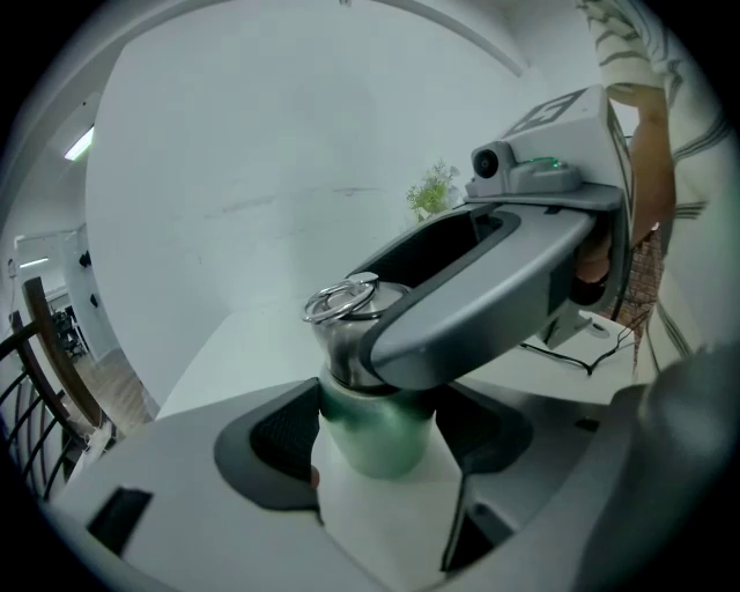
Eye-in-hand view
The range from the camera to the spot at (376, 148) is 42.8 centimetres.
The distance from the camera to the spot at (371, 389) is 8.4 centimetres.
The distance between the lens and the spot at (251, 183) is 35.6 centimetres.
The distance from the camera to the spot at (362, 383) is 8.4 centimetres.
